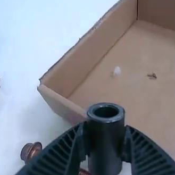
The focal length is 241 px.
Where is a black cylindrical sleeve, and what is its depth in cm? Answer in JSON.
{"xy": [106, 156], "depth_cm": 12.3}
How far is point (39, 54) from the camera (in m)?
0.285
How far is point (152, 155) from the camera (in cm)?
10.2
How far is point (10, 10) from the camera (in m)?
0.349
